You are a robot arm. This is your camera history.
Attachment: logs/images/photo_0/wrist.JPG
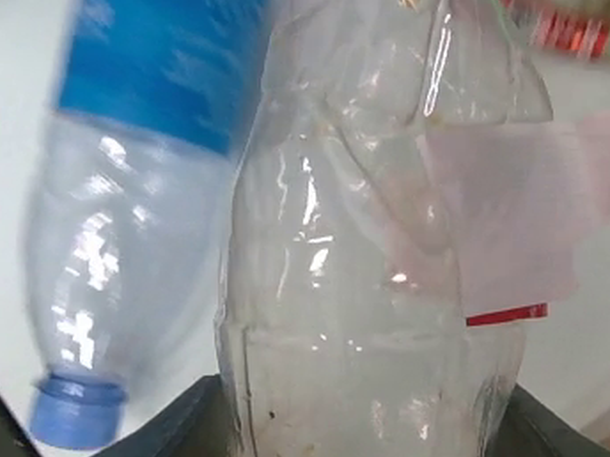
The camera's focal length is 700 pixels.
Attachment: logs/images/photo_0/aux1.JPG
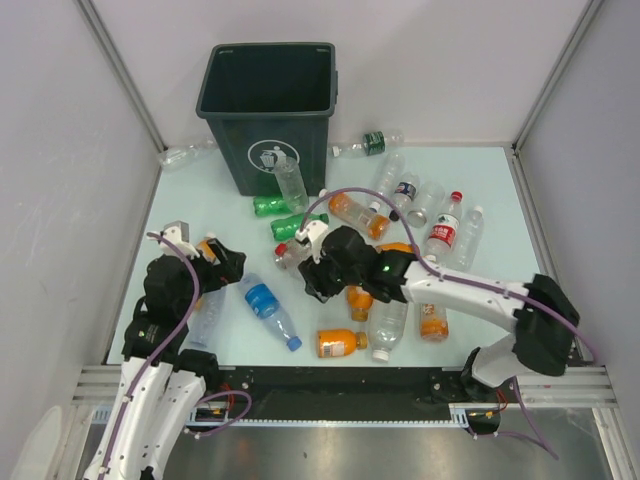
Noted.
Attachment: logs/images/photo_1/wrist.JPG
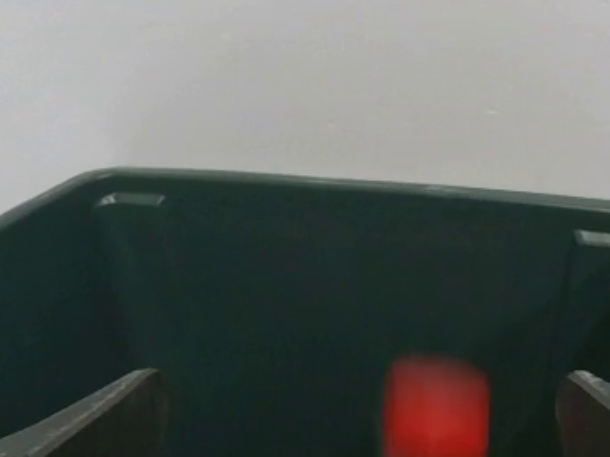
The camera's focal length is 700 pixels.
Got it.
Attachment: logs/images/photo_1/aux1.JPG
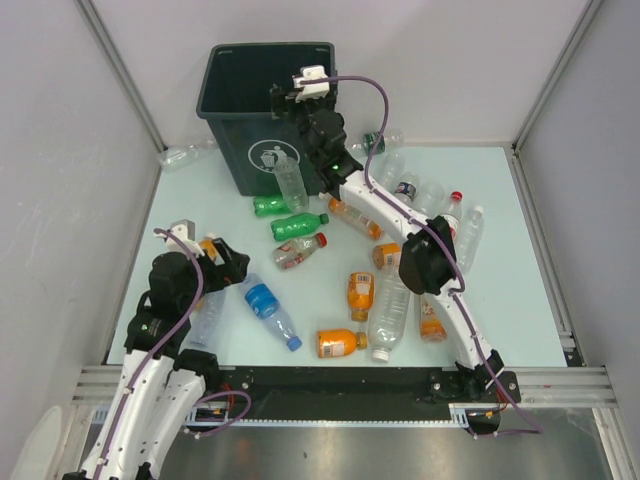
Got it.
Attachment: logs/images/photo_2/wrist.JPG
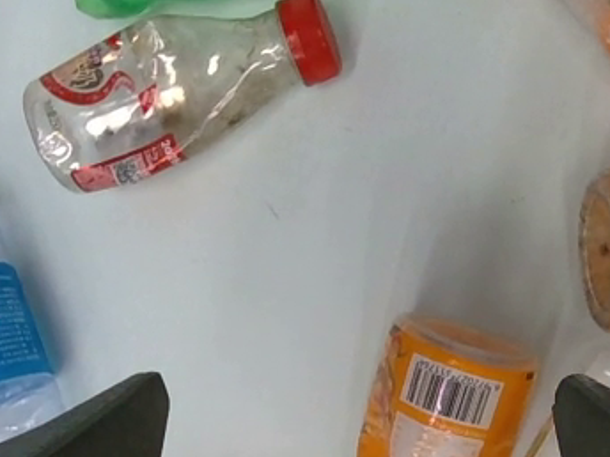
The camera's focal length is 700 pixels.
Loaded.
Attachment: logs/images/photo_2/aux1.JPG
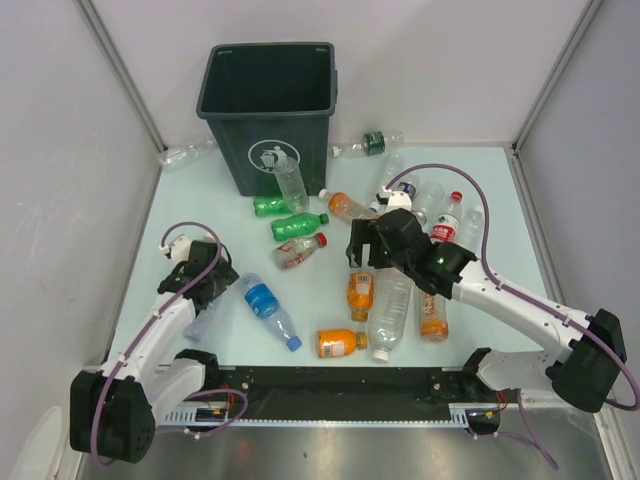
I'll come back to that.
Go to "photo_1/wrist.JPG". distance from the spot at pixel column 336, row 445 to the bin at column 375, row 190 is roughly 0.168 meters
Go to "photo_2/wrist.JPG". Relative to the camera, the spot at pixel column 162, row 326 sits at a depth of 0.370 meters.
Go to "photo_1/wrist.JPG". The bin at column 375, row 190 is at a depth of 0.344 meters.
